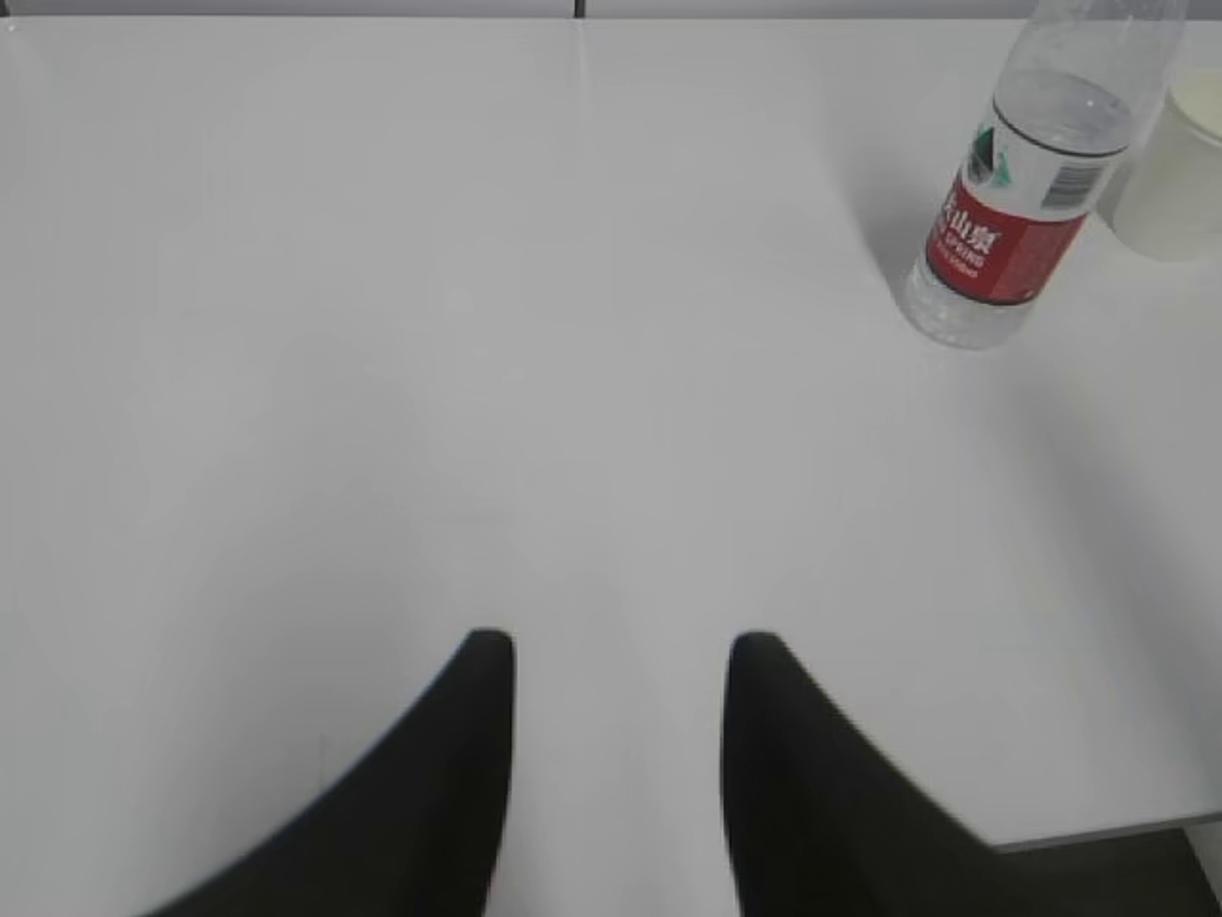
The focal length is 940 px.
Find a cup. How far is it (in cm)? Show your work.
Position in the image: (1169, 214)
Endpoints: (1167, 98), (1167, 260)
Apparent size = 260 - 98 = 162 px
Real size ≈ 9.0 cm
Distance from the camera = focal length * real size / apparent size = 940 * 9.0 / 162 = 52.2 cm
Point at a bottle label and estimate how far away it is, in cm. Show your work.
Position in the image: (1020, 199)
Endpoints: (975, 298), (1049, 145)
Apparent size = sqrt((1049 - 975)^2 + (298 - 145)^2) = 170 px
Real size ≈ 8.1 cm
Distance from the camera = focal length * real size / apparent size = 940 * 8.1 / 170 = 44.8 cm
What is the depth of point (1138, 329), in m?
0.51
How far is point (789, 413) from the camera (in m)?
0.45
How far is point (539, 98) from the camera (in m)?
0.61
